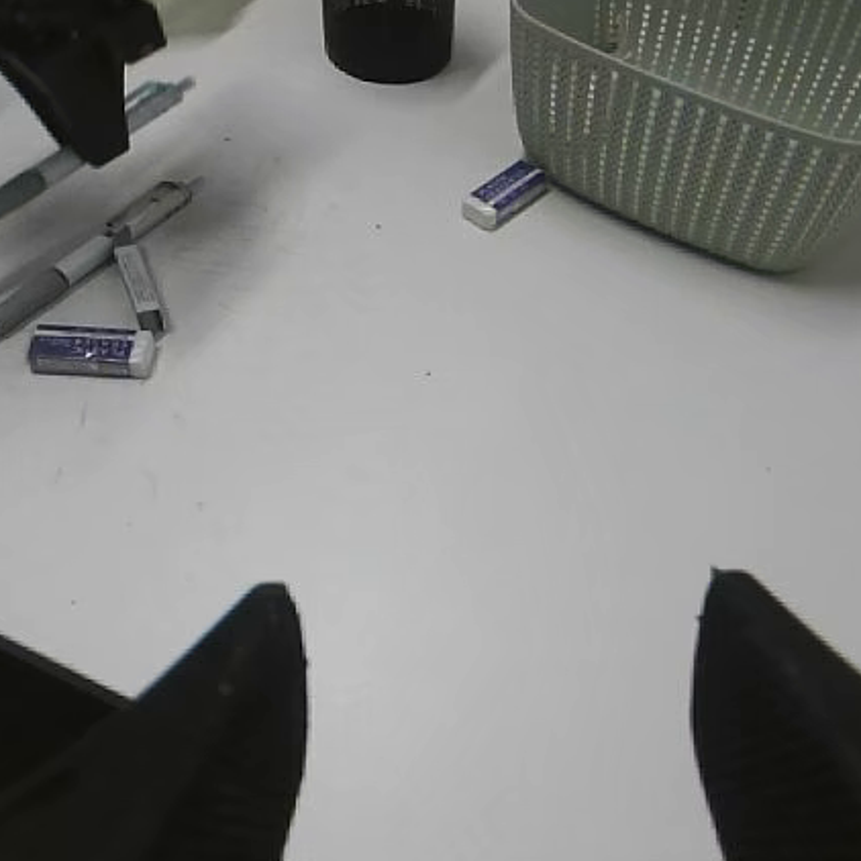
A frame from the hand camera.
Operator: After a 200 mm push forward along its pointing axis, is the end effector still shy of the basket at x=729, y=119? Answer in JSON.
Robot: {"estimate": true}
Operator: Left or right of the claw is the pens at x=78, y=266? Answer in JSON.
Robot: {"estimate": "left"}
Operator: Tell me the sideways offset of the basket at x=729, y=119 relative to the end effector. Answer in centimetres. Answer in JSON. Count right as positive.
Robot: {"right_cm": 10.6}
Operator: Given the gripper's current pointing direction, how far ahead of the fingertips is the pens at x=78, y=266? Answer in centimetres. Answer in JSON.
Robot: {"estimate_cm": 36.0}
